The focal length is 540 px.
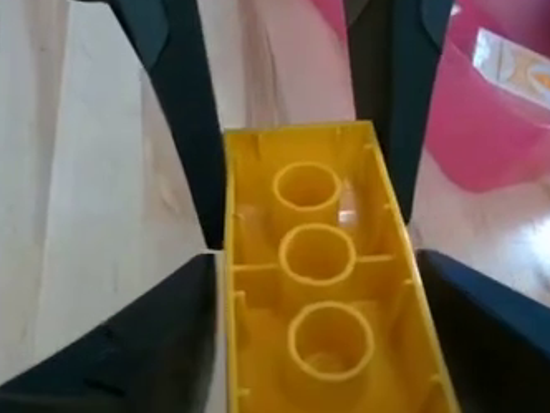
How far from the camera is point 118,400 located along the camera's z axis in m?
0.058

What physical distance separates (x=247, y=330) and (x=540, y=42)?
1.449ft

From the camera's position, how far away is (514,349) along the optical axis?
0.238 feet

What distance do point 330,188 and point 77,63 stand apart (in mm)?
251

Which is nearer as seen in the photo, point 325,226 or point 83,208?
point 325,226

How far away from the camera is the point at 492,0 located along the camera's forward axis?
461 millimetres

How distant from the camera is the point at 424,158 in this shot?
1.101 ft

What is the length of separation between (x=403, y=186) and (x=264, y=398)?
0.179 feet

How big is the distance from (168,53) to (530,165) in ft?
0.893

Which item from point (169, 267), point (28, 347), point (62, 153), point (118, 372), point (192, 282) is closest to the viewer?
point (118, 372)

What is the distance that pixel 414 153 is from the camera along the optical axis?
0.367ft

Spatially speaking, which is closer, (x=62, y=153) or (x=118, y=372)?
(x=118, y=372)

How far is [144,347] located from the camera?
6.8 centimetres

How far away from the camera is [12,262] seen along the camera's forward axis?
0.230 meters

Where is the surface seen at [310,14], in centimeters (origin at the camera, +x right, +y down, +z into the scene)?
(2.7, -14.3, 39.9)

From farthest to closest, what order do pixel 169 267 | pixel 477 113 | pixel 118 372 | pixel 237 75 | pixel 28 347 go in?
pixel 237 75 > pixel 477 113 > pixel 169 267 > pixel 28 347 > pixel 118 372

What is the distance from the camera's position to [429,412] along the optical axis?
77mm

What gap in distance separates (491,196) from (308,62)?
0.146m

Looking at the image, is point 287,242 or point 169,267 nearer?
point 287,242

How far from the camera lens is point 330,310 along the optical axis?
8.5 centimetres

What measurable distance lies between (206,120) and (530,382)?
6.9 centimetres

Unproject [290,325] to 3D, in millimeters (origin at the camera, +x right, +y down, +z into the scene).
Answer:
(2, 18, 82)

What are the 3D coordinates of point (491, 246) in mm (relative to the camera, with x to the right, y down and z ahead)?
(122, 22, 305)
